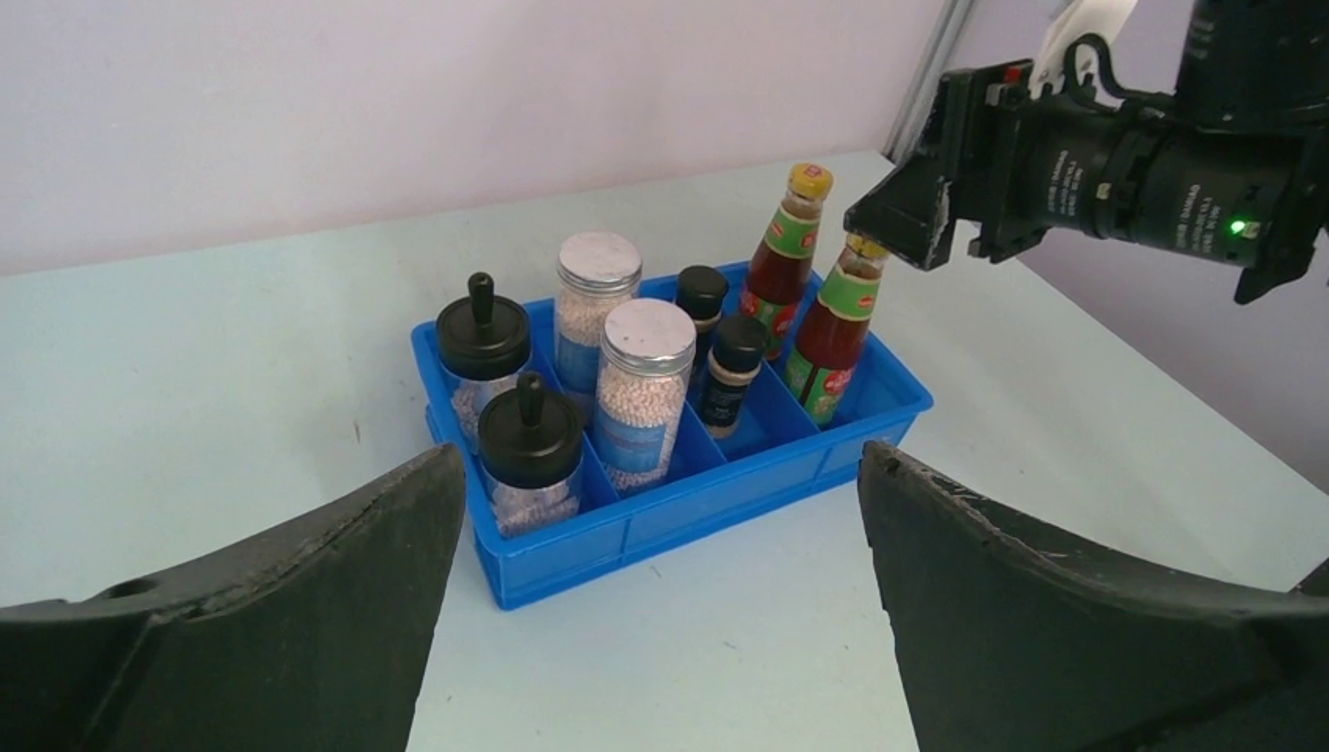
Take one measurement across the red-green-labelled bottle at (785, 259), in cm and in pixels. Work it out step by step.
Real size ≈ 4.5 cm
Edge pixels: (758, 250), (811, 268)
Size in pixels = √((811 - 758)² + (268 - 250)²) = 56 px
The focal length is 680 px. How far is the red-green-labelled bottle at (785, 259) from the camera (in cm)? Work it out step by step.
Distance = focal length · real size / size in pixels = 680 · 4.5 / 56 = 54.6 cm
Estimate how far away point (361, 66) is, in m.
0.591
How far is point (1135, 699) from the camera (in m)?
0.064
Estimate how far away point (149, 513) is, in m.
0.441
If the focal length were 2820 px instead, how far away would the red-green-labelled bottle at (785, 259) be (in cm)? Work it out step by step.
Distance = focal length · real size / size in pixels = 2820 · 4.5 / 56 = 226.6 cm
